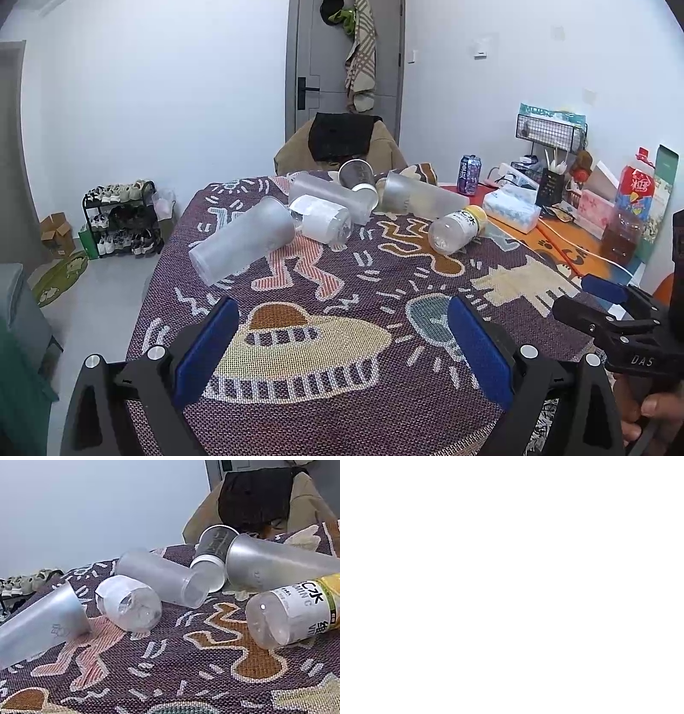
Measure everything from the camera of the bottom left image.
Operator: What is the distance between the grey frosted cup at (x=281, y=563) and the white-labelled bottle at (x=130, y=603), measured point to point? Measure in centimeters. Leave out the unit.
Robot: 22
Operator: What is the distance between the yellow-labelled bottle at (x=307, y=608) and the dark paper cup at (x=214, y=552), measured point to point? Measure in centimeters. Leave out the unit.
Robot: 24
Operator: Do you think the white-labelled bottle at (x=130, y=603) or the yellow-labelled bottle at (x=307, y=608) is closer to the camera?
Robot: yellow-labelled bottle
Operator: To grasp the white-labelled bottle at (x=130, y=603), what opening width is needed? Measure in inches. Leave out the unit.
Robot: 3
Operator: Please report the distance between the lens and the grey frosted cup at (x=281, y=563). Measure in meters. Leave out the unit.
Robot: 0.46
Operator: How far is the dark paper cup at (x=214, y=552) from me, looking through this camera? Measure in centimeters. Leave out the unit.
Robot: 54
